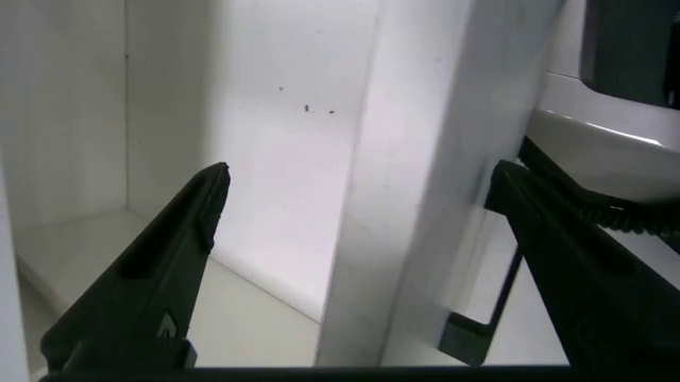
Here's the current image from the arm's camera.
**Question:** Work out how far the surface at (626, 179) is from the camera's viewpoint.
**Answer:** 32.5 centimetres

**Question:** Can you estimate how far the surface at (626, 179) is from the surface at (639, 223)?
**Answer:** 4.1 centimetres

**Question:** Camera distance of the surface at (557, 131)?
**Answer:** 33.8 centimetres

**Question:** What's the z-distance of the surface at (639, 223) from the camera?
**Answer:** 31.6 centimetres

